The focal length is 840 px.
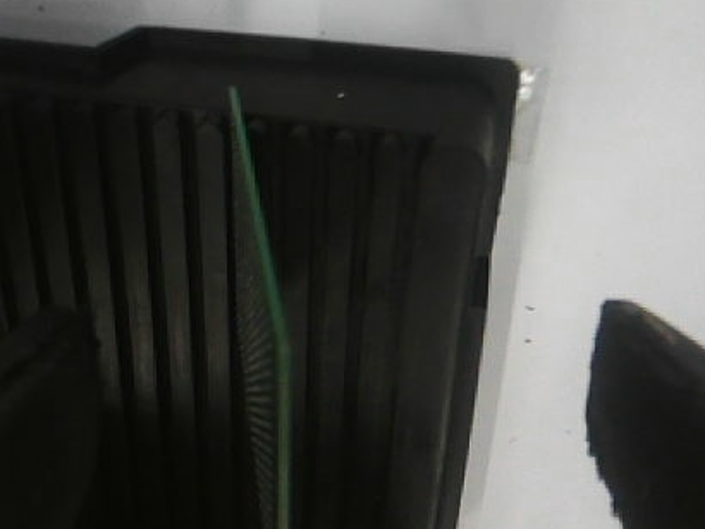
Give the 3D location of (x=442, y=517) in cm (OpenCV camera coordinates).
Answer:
(2.4, 6.6, 23.2)

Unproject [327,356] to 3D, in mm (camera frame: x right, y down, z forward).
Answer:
(-6, 21, 202)

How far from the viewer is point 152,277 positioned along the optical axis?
19.9 centimetres

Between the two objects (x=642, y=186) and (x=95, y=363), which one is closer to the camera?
(x=95, y=363)

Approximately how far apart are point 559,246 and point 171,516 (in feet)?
0.42

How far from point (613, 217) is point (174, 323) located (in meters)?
0.11

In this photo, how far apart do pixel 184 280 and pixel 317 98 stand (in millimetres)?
53

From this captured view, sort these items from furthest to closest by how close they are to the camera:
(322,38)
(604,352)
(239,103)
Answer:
(322,38) → (239,103) → (604,352)

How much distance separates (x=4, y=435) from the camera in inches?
3.41

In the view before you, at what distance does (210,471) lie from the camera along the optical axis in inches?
9.06

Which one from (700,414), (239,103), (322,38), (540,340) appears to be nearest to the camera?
(700,414)

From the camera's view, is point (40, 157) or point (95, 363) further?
point (40, 157)

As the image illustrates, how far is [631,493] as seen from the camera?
4.09 inches

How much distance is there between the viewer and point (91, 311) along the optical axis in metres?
0.20

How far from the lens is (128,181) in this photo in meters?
0.18

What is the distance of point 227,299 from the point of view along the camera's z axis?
0.644 ft

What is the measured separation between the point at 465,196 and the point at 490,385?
0.08 m

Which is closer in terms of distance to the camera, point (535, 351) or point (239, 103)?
point (239, 103)

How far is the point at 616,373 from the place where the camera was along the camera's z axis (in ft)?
0.35

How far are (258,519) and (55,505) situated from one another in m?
0.14

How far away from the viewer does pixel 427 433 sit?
210 mm

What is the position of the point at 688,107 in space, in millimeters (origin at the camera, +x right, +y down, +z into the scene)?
(76, -36, 191)

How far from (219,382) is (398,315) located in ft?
0.16
